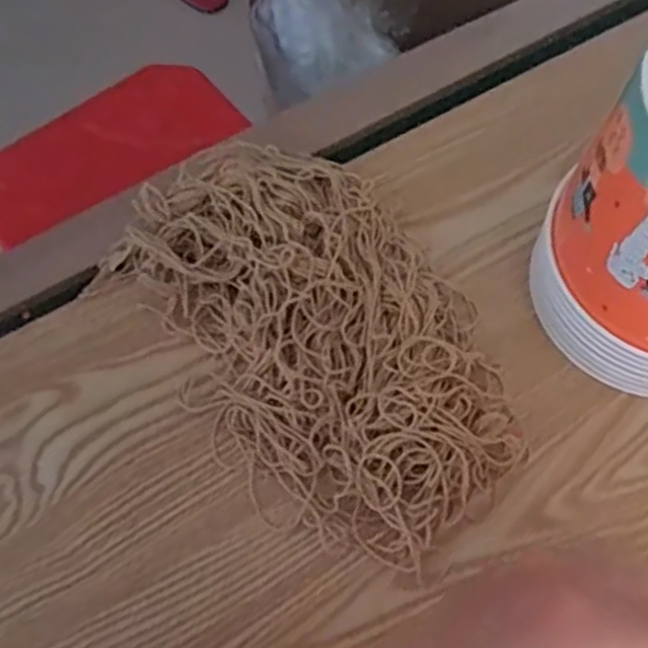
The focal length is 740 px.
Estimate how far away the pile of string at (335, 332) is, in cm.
46.3
